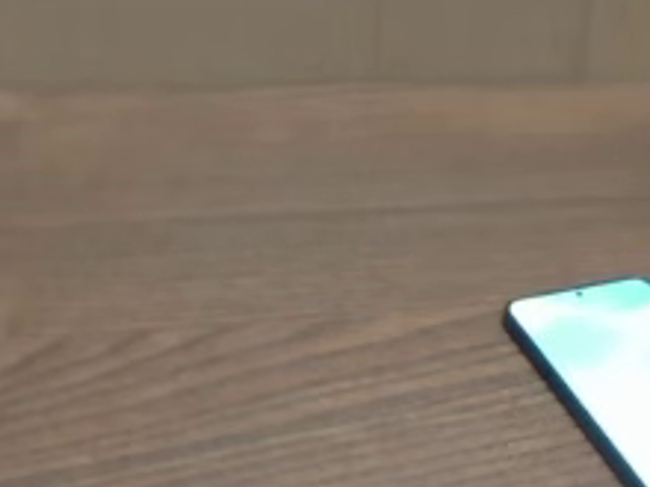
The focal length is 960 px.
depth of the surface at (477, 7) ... 62.3 centimeters.
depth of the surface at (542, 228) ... 48.3 centimeters.
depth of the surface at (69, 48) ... 59.8 centimeters.
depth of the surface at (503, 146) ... 56.3 centimeters.
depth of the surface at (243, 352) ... 39.3 centimeters.
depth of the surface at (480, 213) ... 49.3 centimeters.
